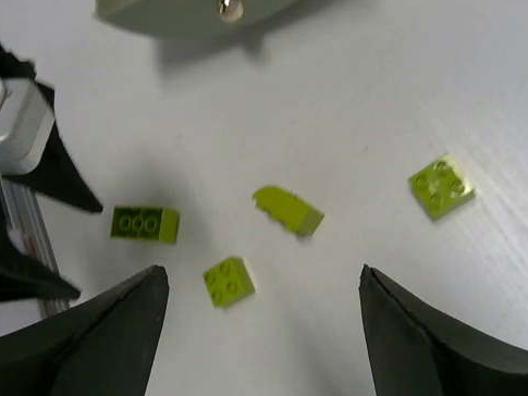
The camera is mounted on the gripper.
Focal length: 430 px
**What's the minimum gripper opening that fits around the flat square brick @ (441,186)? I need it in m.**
0.032

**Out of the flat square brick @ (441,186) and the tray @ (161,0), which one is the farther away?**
tray

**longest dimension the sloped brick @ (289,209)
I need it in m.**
0.054

